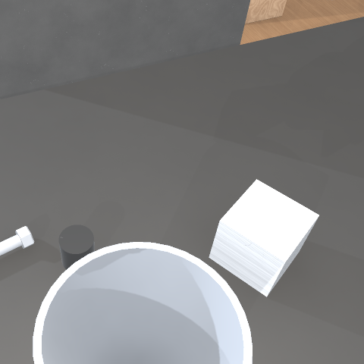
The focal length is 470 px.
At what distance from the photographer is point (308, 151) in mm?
389

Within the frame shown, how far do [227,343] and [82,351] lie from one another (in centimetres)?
7.2

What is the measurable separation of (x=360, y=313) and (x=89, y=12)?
20.28 inches

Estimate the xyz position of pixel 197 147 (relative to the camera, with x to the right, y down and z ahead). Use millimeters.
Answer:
(12, -27, 378)

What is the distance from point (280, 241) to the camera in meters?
0.28

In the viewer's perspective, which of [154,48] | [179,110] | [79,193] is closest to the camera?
[79,193]

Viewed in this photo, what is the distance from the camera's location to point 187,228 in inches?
12.83

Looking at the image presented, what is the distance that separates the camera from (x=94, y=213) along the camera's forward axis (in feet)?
1.06

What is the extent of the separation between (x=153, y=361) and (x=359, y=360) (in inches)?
4.67

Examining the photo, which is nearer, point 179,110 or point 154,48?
point 179,110

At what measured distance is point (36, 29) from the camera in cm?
61.8

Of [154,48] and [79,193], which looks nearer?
[79,193]

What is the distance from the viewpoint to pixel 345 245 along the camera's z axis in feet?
1.09

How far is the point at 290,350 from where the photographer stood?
27.9 centimetres

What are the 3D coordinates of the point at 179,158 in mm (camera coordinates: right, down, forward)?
(-2, -18, 368)

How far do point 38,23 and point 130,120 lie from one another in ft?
1.02

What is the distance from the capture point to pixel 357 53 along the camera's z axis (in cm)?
48.7
